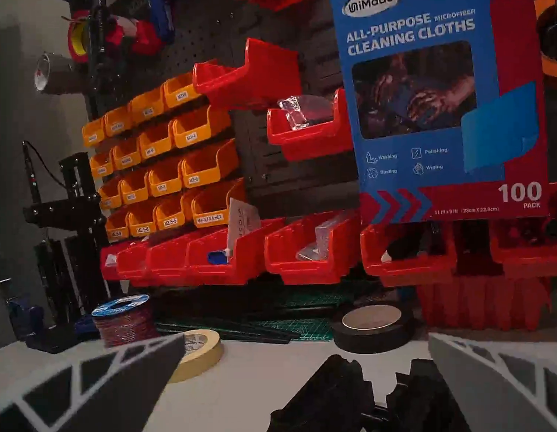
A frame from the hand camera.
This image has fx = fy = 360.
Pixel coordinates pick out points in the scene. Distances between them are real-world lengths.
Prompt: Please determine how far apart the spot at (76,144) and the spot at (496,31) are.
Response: Measured point to point, the spot at (76,144) and the spot at (496,31) are 114.7 centimeters apart.

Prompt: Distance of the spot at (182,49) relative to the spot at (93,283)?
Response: From the spot at (93,283) to the spot at (182,49) it is 56.6 centimeters.

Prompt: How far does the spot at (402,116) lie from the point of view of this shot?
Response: The scene depth at the spot at (402,116) is 33.3 centimeters.

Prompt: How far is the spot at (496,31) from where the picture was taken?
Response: The camera sees the spot at (496,31) at a depth of 27.8 centimeters.

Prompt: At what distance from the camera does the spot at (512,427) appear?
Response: The estimated depth of the spot at (512,427) from the camera is 6.2 centimeters.

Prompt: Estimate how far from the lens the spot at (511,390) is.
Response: The spot at (511,390) lies at roughly 6.4 centimeters from the camera.

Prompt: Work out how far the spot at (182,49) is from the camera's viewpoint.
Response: The photo places the spot at (182,49) at a depth of 73.9 centimeters.

